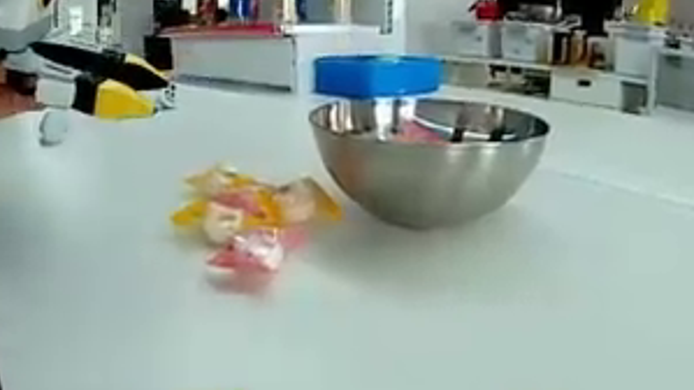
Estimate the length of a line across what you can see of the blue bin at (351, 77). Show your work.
Actual size: about 30.8 cm
Edge pixels: (316, 77), (439, 77)
Apparent size = 439 - 316 = 123 px
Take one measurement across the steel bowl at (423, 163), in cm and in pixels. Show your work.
Actual size: about 15.5 cm
Edge pixels: (326, 164), (535, 164)
Apparent size = 535 - 326 = 209 px
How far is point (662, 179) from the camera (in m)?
0.556
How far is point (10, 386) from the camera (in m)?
0.179
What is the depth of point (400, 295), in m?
0.304
